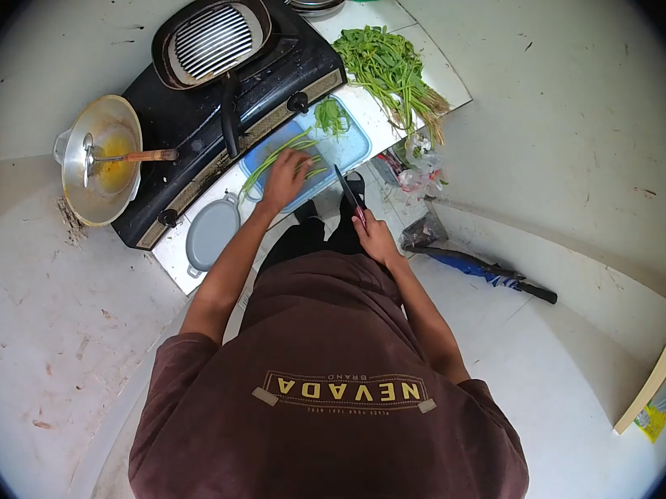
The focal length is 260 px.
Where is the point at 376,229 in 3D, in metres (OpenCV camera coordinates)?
(0.097, -0.045, 0.569)

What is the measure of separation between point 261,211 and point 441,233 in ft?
4.621

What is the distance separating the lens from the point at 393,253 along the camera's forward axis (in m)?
0.562

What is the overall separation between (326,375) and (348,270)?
0.263 meters

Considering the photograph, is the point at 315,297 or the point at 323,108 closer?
the point at 315,297

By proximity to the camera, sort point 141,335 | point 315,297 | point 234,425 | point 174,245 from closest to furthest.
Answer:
point 234,425, point 315,297, point 141,335, point 174,245

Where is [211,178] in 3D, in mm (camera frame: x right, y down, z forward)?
(-296, -176, 560)

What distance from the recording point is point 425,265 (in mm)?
1451

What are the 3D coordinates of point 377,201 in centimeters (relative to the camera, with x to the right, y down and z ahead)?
(26.6, -29.2, 151.3)

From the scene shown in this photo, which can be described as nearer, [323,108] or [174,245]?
[323,108]

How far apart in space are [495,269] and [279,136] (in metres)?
0.969

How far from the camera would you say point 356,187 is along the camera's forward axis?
4.608 ft

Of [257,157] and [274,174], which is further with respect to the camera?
[257,157]

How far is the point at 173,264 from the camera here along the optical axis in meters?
0.670

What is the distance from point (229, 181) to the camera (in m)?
0.629

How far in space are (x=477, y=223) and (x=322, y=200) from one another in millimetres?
863

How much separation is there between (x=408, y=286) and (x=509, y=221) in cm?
64.0

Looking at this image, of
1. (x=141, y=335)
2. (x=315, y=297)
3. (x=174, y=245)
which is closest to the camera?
(x=315, y=297)

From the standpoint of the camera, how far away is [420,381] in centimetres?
24.0

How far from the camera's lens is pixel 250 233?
0.468 metres

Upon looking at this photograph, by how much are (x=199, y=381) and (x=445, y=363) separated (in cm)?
36.9

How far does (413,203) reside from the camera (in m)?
1.562

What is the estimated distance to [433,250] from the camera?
1348 millimetres
